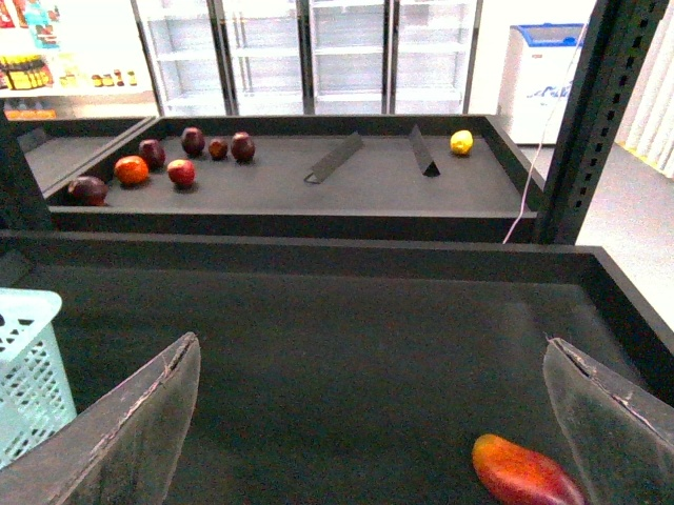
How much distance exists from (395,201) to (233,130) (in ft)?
2.505

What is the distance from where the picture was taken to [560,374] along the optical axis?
0.096m

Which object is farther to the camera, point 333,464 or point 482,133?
point 482,133

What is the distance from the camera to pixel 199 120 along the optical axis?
149.5cm

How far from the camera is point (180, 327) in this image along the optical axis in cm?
69.6

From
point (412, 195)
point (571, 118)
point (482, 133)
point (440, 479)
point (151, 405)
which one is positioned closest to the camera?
point (151, 405)

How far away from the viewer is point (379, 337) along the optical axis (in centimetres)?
67.2

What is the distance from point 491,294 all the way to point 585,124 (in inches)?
12.54

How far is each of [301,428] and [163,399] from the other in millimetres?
496

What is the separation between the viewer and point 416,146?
1.355 metres

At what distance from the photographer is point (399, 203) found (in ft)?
3.443

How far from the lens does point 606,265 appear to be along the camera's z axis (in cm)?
71.4

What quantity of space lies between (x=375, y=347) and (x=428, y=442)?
0.174 metres

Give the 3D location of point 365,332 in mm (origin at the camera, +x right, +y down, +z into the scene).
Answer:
(46, 122, 679)

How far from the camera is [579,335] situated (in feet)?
2.185

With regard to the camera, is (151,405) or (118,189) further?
(118,189)

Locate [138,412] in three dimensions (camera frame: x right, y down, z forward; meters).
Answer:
(-0.034, 0.027, 0.071)
